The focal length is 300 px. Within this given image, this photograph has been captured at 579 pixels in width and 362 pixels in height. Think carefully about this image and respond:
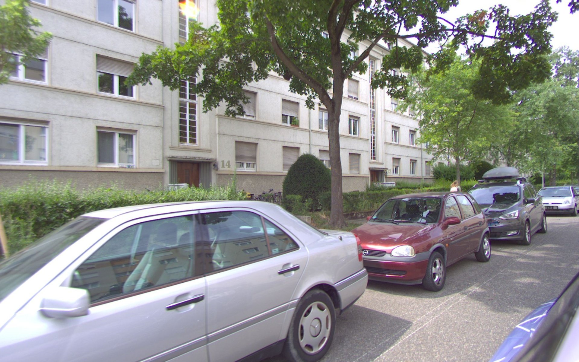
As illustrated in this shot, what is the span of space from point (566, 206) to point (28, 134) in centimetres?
2349

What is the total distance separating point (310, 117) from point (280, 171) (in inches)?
186

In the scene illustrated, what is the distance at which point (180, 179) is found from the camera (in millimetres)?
15577

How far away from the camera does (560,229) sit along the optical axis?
9.76m

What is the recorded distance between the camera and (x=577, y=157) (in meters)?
52.0

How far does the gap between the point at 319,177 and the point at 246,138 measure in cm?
596

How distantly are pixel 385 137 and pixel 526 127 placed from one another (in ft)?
35.1

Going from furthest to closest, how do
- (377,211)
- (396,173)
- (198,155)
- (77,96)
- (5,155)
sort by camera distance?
(396,173) → (198,155) → (77,96) → (5,155) → (377,211)

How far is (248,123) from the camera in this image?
58.2 ft

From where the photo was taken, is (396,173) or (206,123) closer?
(206,123)

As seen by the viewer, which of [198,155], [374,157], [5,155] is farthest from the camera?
[374,157]

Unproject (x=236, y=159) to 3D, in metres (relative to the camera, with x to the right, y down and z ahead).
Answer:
(-2.84, -1.01, 17.44)

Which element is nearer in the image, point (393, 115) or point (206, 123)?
point (206, 123)

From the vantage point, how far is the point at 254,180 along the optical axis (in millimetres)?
17931

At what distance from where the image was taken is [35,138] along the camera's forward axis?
38.7 feet

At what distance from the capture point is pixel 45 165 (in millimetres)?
11488

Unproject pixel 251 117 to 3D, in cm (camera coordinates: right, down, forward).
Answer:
(-208, -353, 1821)

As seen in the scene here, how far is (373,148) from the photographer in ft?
89.1

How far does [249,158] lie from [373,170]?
13.8 m

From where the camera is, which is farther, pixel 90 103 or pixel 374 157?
pixel 374 157

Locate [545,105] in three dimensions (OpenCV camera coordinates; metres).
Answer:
(19.07, -5.10, 21.98)

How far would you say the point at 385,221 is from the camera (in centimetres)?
614

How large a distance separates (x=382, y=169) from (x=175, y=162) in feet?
62.8
